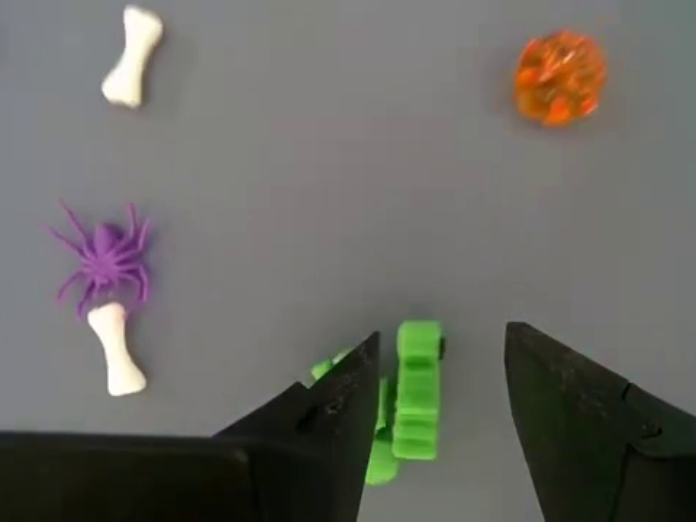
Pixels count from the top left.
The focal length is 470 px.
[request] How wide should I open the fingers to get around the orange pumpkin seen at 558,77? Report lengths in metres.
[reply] around 0.024 metres
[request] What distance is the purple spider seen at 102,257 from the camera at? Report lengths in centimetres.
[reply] around 12.6 centimetres
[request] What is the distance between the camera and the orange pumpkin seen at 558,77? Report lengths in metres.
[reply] around 0.122 metres
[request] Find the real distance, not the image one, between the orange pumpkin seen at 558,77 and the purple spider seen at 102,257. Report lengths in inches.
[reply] around 5.1 inches
